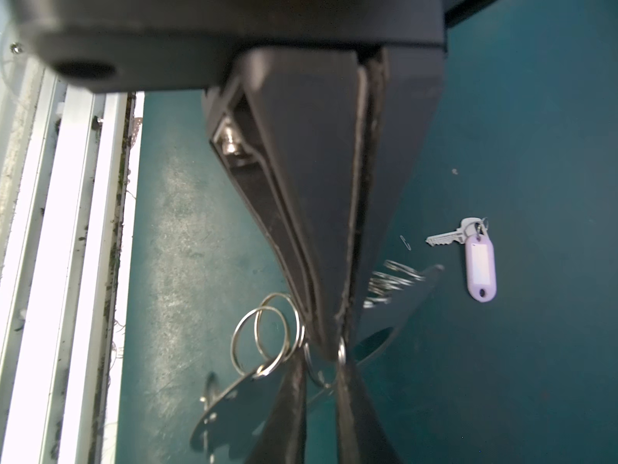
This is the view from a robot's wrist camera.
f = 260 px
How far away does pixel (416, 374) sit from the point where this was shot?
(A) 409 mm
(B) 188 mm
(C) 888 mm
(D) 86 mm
B

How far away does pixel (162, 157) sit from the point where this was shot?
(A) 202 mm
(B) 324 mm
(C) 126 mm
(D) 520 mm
A

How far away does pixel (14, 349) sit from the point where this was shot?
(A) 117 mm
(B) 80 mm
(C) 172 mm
C

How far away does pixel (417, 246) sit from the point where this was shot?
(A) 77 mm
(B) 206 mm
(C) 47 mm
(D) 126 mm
B

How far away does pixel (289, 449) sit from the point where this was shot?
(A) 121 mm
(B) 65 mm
B

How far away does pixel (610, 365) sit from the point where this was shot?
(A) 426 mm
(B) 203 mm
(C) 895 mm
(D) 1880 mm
B

